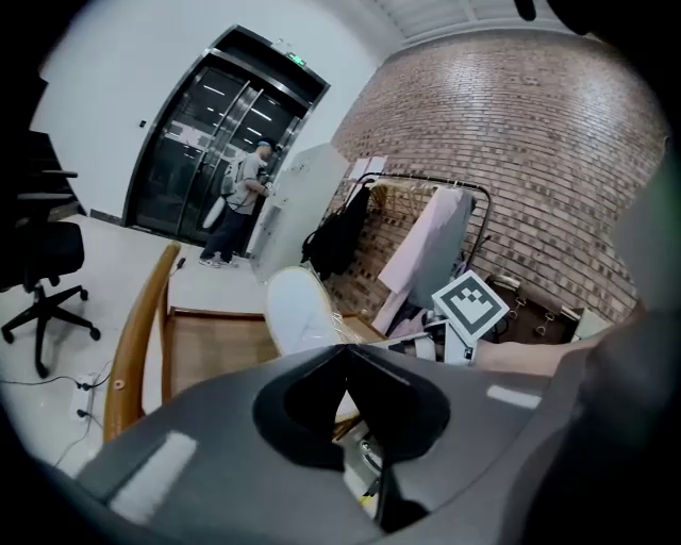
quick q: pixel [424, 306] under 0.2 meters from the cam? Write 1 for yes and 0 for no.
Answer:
0
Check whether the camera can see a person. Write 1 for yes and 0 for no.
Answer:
1
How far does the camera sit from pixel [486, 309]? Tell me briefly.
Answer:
The camera is 0.12 meters from pixel [486, 309].
